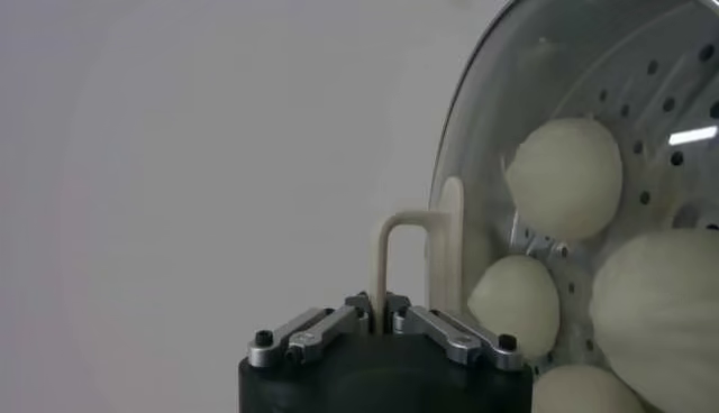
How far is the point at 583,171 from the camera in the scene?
0.198m

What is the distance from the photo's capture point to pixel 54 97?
1.482ft

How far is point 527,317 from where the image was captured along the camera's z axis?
0.789 feet

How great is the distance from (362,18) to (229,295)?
15.67 inches

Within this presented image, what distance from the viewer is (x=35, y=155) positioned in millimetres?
452

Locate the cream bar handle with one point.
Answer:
[446, 256]

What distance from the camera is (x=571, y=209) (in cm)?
20.2

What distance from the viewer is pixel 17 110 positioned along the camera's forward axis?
448 millimetres

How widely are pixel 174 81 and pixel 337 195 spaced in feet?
0.823

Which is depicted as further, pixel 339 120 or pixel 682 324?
pixel 339 120

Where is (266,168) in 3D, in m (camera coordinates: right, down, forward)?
(-0.121, -0.050, 0.474)

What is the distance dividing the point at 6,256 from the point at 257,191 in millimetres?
317

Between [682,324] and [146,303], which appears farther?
[146,303]

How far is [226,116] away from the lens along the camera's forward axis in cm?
46.9

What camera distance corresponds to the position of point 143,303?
1.519 feet

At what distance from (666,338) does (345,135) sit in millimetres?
397

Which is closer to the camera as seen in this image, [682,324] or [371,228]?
[682,324]

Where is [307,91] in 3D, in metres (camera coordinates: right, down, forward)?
(-0.070, -0.151, 0.478)
